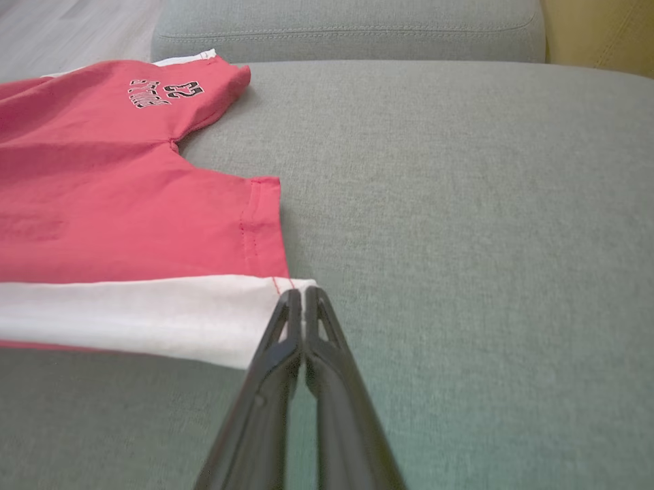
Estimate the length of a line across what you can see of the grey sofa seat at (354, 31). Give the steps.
True size ≈ 52.4 cm
Opposite edges: (154, 31), (543, 31)
Size in the image = 543 − 154 = 389 px
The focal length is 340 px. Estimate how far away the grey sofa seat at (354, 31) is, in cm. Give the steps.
Depth = focal length × true size / size in the image = 340 × 52.4 / 389 = 45.8 cm
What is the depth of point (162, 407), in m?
0.167
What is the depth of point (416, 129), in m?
0.248
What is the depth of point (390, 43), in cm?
42.0
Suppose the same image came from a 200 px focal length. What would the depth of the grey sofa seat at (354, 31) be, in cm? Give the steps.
Depth = focal length × true size / size in the image = 200 × 52.4 / 389 = 26.9 cm
